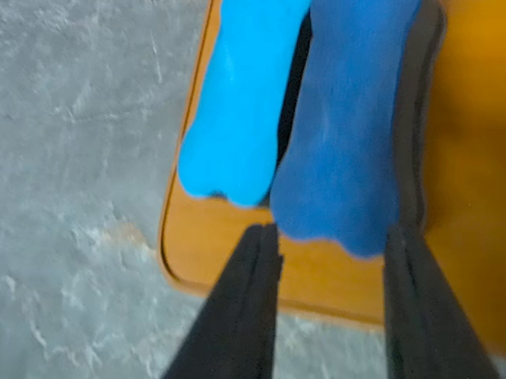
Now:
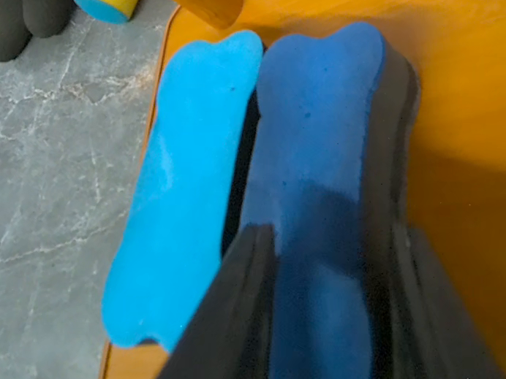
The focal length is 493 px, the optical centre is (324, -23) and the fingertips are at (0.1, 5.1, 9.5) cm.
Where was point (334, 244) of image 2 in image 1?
[372, 136]
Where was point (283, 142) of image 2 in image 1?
[332, 57]
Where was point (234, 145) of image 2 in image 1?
[289, 55]
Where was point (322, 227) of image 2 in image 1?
[363, 122]
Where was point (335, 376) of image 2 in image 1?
[367, 230]
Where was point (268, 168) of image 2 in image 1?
[319, 76]
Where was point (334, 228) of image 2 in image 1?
[373, 124]
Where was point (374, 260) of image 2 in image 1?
[400, 150]
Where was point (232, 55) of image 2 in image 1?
out of view
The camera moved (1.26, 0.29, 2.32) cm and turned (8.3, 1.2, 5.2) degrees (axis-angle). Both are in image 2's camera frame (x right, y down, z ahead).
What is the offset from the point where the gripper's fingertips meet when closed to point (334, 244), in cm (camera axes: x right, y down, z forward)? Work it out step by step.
Match in image 1: (372, 136)
Lens distortion: small
Corrected for the turn = (372, 136) rotated by (-8.3, -1.2, -5.2) degrees = (383, 214)
Disparity in x = 383 − 334 = 49 px
Pixels from centre = 383 − 324 = 59 px
Depth = (focal length × move right − pixels from centre × move ahead) / disparity = (493 × 1.26 − 59 × 2.32) / 49 = (621.18 − 136.88) / 49 = 484.3 / 49 = 9.9 cm
Right of the camera ≈ 0.2 cm
Down from the camera ≈ 5.0 cm
From the fingertips = (right, down, depth) − fingertips = (0.2, 5.0, 9.9) − (0.1, 5.1, 9.5) = (0.1, -0.1, 0.4) cm
Would the fingertips close on that exact spot? yes
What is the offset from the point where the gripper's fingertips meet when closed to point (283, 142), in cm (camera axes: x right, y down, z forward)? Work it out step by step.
Match in image 1: (332, 57)
Lens distortion: small
Corrected for the turn = (332, 57) rotated by (-8.3, -1.2, -5.2) degrees = (333, 132)
Disparity in x = 333 − 283 = 50 px
Pixels from centre = 333 − 324 = 9 px
Depth = (focal length × move right − pixels from centre × move ahead) / disparity = (493 × 1.26 − 9 × 2.32) / 50 = (621.18 − 20.88) / 50 = 600.3 / 50 = 12.0 cm
Right of the camera ≈ -1.0 cm
Down from the camera ≈ 3.7 cm
From the fingertips = (right, down, depth) − fingertips = (-1.0, 3.7, 12.0) − (0.1, 5.1, 9.5) = (-1.1, -1.4, 2.5) cm
Would the fingertips close on that exact spot? no
